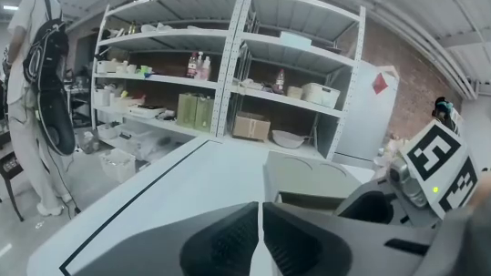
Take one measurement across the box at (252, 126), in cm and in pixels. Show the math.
Physical span ≈ 28.0 cm
Endpoints: (235, 123), (269, 129)
Apparent span = √((269 − 235)² + (129 − 123)²) = 35 px
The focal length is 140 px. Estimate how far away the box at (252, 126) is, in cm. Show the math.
Depth = focal length × physical span ÷ apparent span = 140 × 28.0 ÷ 35 = 112.0 cm
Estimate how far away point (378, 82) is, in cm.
91.9
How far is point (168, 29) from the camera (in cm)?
93.0
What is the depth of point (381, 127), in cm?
101.7
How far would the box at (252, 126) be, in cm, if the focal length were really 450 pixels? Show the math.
Depth = focal length × physical span ÷ apparent span = 450 × 28.0 ÷ 35 = 360.0 cm
